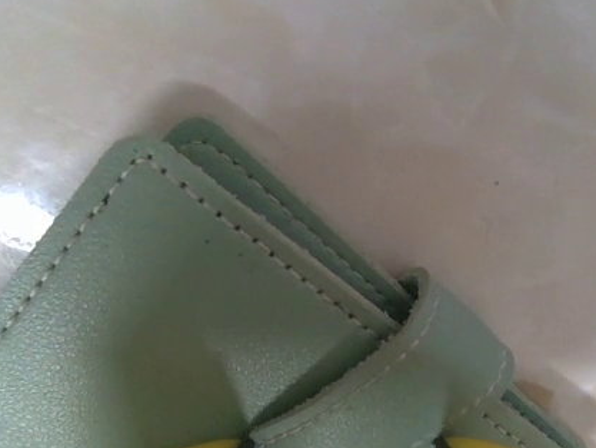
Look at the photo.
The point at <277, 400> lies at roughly 3.4 inches from the camera.
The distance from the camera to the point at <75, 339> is 3.3 inches.
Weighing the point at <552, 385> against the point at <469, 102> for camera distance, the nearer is the point at <469, 102>.
